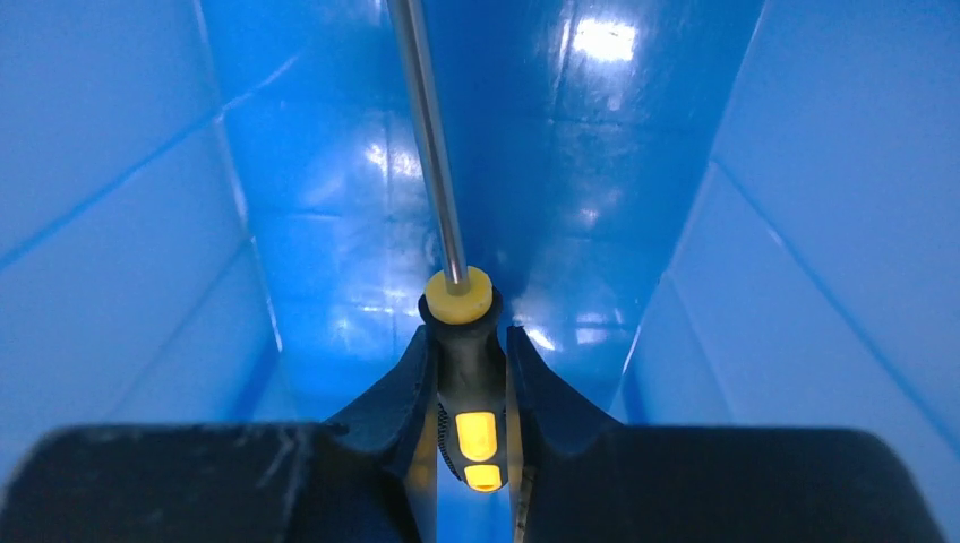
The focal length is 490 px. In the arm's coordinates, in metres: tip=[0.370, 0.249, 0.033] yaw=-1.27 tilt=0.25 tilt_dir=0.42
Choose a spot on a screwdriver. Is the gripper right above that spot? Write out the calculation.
Screwdriver: pixel (457, 300)
Where the gripper would land: (476, 334)
Gap right in the picture ≈ -0.004 m
Gap up in the picture ≈ 0.023 m
Picture right, in the arm's axes = (cos(yaw), sin(yaw)) = (cos(-1.27), sin(-1.27)) = (0.296, -0.955)
Picture up, in the arm's axes = (-sin(yaw), cos(yaw)) = (0.955, 0.296)
Move = gap right × picture right + gap up × picture up = -0.004 × (0.296, -0.955) + 0.023 × (0.955, 0.296) = (0.021, 0.011) m
Goal = tip + move = (0.370, 0.249) + (0.021, 0.011) = (0.391, 0.260) m
Distance to move = √(0.021² + 0.011²) = 0.024 m
Lined up (within 0.02 m)? 0.024 ≥ 0.02, so no
